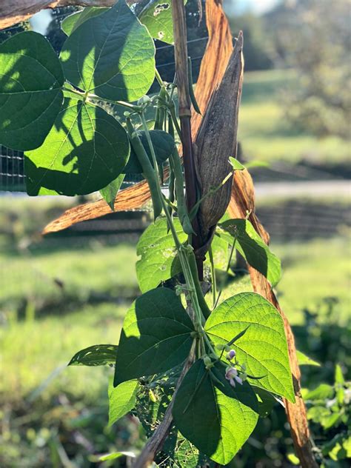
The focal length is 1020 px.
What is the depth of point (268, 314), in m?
1.057
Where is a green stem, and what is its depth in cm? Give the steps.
Position in the image: (179, 249)
Endpoints: (141, 111), (212, 351)
Apparent size = sqrt((212 - 141)^2 + (351 - 111)^2) = 250 px
Real size: about 26.5 cm
Distance from the camera = focal length * real size / apparent size = 1020 * 26.5 / 250 = 108.1 cm
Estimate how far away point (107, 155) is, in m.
1.066
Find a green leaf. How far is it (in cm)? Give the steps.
Position in the image: (255, 340)
Endpoints: (227, 299), (294, 400)
Apparent size = sqrt((294 - 227)^2 + (400 - 299)^2) = 121 px
Real size: about 12.6 cm
Distance from the camera = focal length * real size / apparent size = 1020 * 12.6 / 121 = 106.2 cm
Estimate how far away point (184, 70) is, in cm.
113.4
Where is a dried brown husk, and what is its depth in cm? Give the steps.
Position in the image: (219, 144)
Endpoints: (203, 253), (240, 32)
Apparent size = sqrt((240 - 203)^2 + (253 - 32)^2) = 224 px
Real size: about 25.1 cm
Distance from the camera = focal length * real size / apparent size = 1020 * 25.1 / 224 = 114.3 cm
